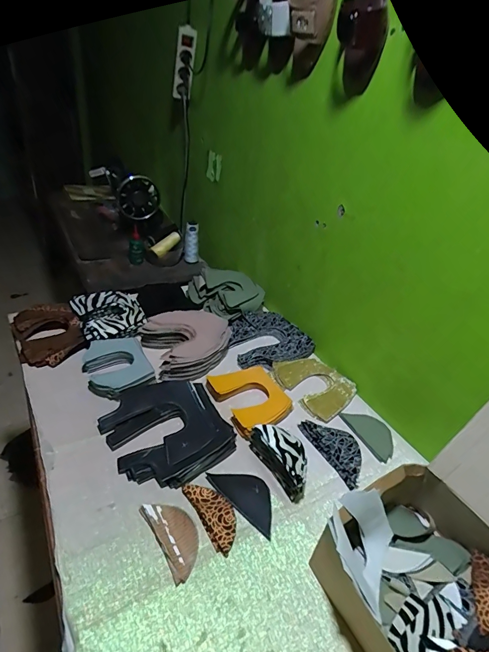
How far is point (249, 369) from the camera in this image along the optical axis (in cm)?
82.4

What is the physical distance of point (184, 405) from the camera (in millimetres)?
704

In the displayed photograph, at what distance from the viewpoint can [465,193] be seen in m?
0.61

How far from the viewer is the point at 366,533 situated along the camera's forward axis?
509 mm

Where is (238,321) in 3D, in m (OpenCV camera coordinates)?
(-0.014, -0.010, 0.949)

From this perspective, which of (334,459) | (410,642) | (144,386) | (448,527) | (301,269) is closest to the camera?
(410,642)

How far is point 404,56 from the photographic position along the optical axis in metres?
0.57

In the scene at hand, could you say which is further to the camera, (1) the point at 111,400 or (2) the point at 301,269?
(2) the point at 301,269

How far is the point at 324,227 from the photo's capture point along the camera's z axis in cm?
80.9

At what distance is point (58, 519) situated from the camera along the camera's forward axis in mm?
544

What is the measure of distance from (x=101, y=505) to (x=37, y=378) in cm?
32.2

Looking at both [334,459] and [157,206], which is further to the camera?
[157,206]

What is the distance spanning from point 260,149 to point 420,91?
455 mm

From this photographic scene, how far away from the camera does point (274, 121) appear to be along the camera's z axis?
0.86 metres

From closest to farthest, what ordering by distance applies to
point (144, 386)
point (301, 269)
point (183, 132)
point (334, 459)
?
point (334, 459) < point (144, 386) < point (301, 269) < point (183, 132)

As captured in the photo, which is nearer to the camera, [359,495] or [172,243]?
[359,495]

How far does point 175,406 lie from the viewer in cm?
70.7

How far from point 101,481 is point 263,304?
0.58 metres

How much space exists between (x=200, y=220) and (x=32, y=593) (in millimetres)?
1183

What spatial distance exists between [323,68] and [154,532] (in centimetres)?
82.7

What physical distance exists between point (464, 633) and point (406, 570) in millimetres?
79

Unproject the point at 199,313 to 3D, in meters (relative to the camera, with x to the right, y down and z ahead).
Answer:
(-0.105, -0.030, 0.905)

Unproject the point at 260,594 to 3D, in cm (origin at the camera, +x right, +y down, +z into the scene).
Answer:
(2.1, 34.5, 49.6)
